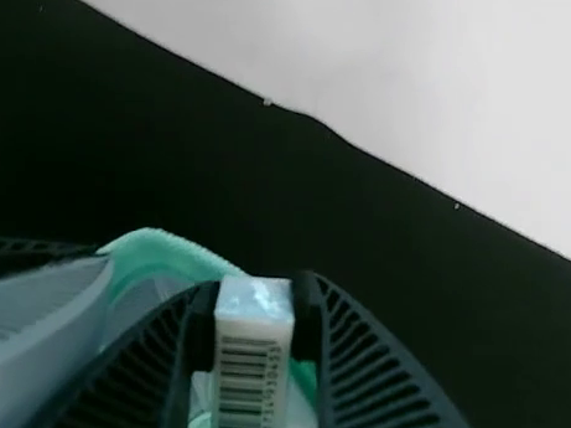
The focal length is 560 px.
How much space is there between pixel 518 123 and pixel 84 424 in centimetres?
33.3

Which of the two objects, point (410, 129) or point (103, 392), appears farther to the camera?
point (410, 129)

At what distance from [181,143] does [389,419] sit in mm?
365

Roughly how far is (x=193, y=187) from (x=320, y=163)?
0.325ft

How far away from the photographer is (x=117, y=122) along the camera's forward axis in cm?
43.6

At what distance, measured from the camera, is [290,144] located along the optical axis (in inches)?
17.30

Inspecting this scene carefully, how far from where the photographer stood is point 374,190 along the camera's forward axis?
0.421m

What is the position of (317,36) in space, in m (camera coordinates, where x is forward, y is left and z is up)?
(0.398, -0.023, 0.126)

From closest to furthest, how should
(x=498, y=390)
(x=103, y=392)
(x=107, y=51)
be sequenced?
(x=103, y=392)
(x=498, y=390)
(x=107, y=51)

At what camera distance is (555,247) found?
0.400 m

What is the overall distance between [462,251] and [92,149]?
0.922 feet

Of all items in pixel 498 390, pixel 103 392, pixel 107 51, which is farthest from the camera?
pixel 107 51

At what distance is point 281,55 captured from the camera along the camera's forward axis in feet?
1.404

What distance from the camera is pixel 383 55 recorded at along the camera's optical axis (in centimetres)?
37.8

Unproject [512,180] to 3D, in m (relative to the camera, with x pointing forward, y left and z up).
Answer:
(0.384, -0.155, 0.023)

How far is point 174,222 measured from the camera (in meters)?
0.390

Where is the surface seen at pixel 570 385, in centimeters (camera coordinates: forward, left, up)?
(34.6, -17.6, -10.5)

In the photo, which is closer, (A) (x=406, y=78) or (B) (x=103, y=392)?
(B) (x=103, y=392)

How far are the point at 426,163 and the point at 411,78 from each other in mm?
70

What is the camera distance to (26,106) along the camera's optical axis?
0.437 m

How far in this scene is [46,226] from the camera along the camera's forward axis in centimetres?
38.1

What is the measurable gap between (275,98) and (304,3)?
0.096 m
